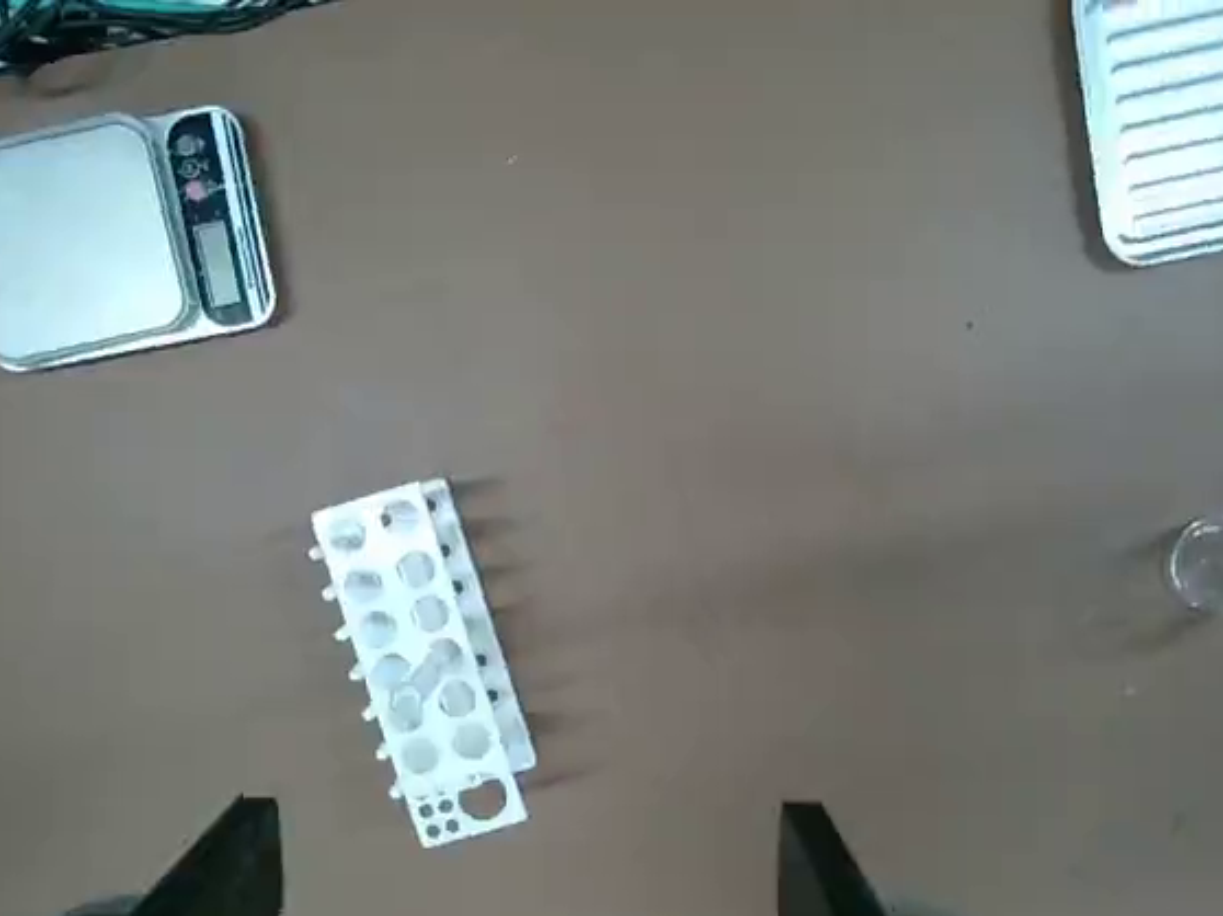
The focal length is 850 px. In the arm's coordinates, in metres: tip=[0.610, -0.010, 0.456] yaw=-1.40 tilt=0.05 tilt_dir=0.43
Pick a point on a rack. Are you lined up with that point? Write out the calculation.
Rack: pixel (419, 656)
Where the gripper would land: (588, 560)
Error right in the picture ≈ -0.102 m
Error up in the picture ≈ -0.050 m
Picture right, in the arm's axes = (cos(yaw), sin(yaw)) = (cos(-1.40), sin(-1.40)) = (0.170, -0.985)
Picture up, in the arm's axes = (-sin(yaw), cos(yaw)) = (0.985, 0.170)
Move = error right · picture right + error up · picture up = -0.102 · (0.170, -0.985) + (-0.050) · (0.985, 0.170) = (-0.067, 0.092) m
New position = tip + move = (0.610, -0.010) + (-0.067, 0.092) = (0.543, 0.082) m
Length of the move = √((-0.067)² + 0.092²) = 0.114 m
Lined up (within 0.02 m)? 0.114 ≥ 0.02, so no
